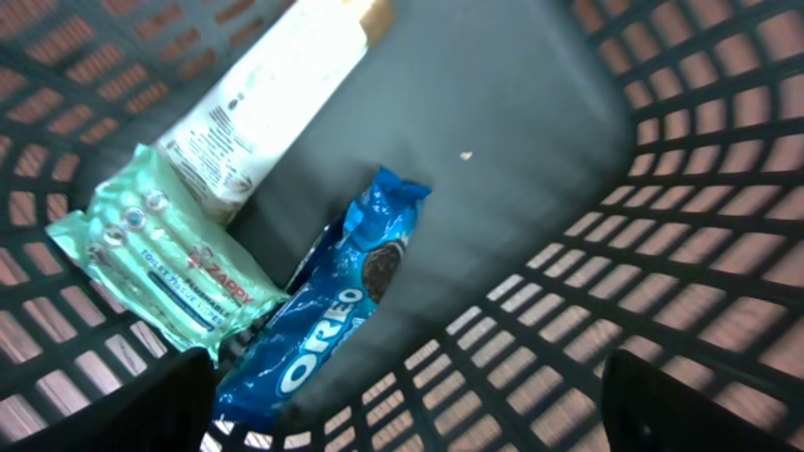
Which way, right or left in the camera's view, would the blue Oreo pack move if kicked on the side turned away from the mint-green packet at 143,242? left
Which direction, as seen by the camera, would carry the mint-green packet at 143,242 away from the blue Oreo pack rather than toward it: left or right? left
